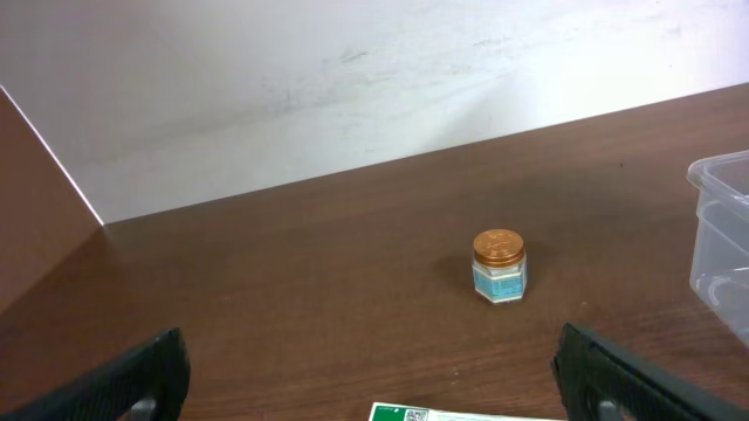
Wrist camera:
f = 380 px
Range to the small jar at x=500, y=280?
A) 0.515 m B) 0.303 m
B)
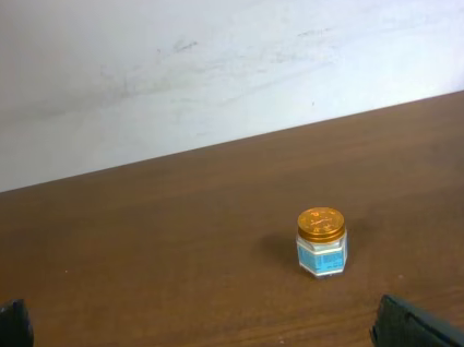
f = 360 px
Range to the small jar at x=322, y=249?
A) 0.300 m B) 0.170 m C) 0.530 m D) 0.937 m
A)
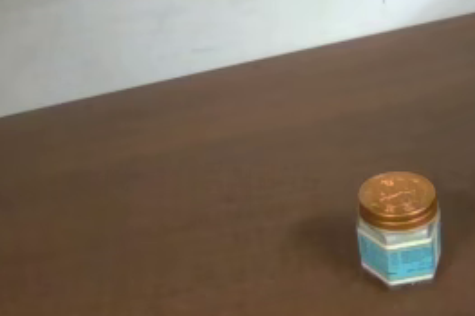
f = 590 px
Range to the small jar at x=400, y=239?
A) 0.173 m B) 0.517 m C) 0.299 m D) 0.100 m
C)
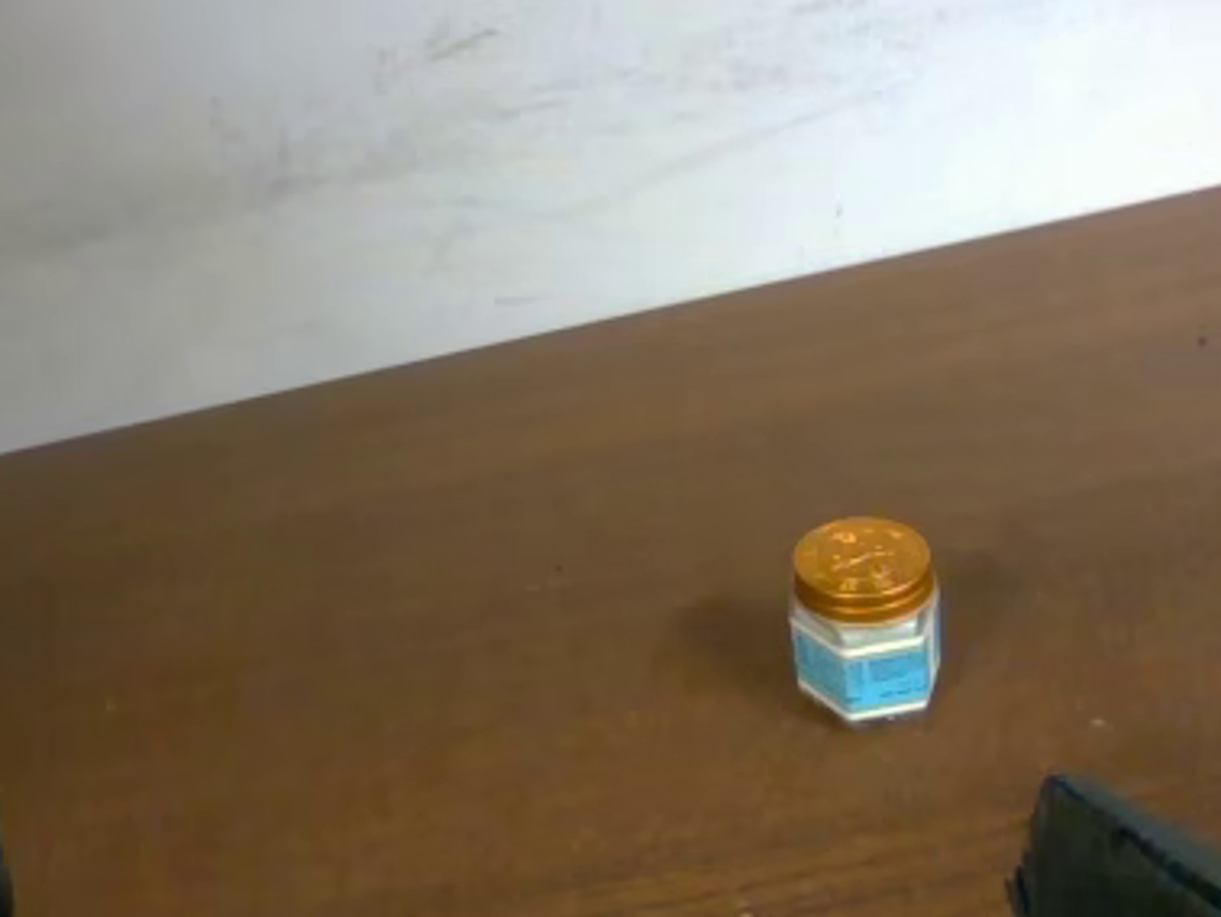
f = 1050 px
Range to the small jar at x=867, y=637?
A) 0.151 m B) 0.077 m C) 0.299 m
C)
